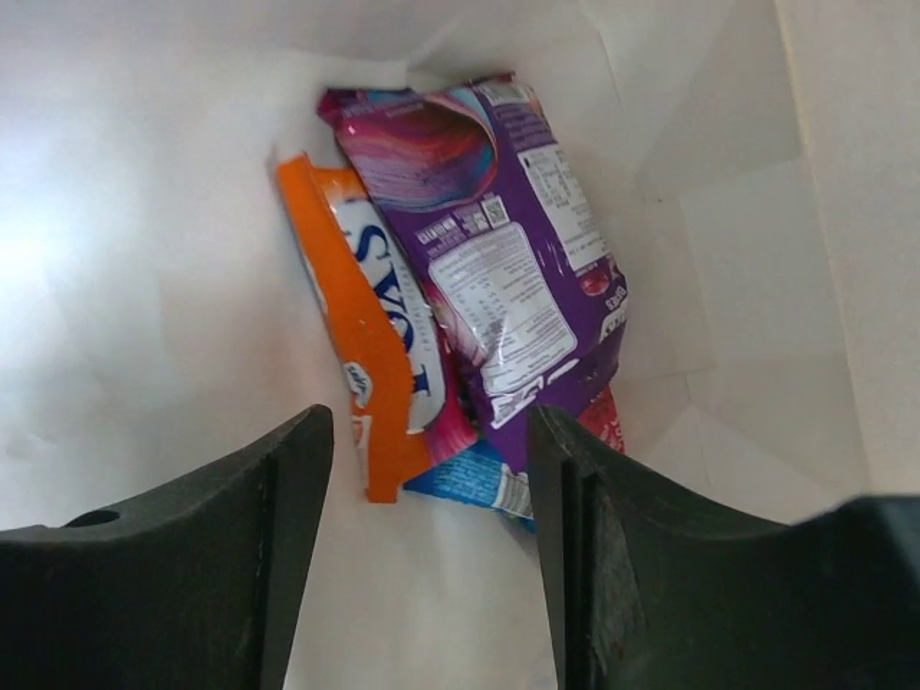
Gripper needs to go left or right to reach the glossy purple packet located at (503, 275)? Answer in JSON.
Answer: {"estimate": "right"}
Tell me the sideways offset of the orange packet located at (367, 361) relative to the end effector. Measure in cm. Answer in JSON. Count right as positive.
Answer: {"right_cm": -3}
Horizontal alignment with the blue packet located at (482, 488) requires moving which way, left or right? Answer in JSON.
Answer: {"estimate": "right"}
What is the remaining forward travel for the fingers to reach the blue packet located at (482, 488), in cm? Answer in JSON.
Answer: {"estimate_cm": 3}
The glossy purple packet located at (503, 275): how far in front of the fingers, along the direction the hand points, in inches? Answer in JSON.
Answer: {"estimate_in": 4}
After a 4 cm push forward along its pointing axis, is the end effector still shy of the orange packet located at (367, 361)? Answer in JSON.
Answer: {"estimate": true}
